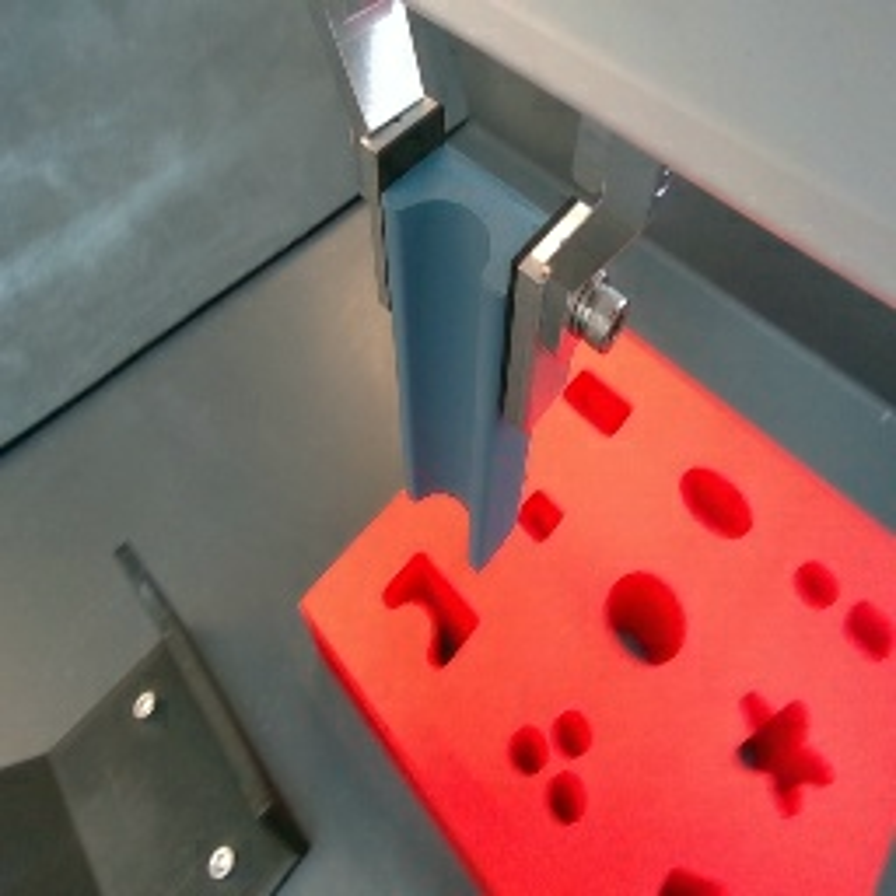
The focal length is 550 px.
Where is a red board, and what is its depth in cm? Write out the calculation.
Location: (677, 670)
Edge pixels: (451, 839), (863, 514)
Apparent size = √((863 - 451)² + (839 - 514)²) = 525 px
Actual size ≈ 23.9 cm
Distance from the camera = focal length × actual size / apparent size = 550 × 23.9 / 525 = 25.0 cm
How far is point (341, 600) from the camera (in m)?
0.262
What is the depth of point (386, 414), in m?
0.376
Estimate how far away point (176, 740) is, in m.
0.275
